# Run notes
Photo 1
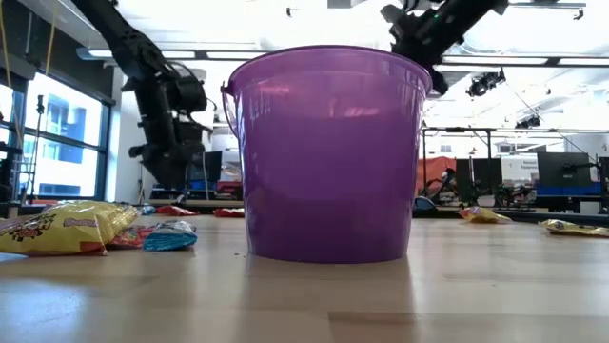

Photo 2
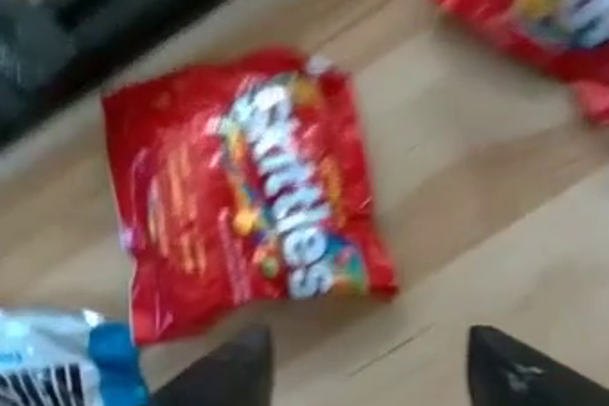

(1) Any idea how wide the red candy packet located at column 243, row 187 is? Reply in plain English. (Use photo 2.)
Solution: About 0.068 m.
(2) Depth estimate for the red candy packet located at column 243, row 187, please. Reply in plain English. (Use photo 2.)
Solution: Its depth is about 0.152 m.
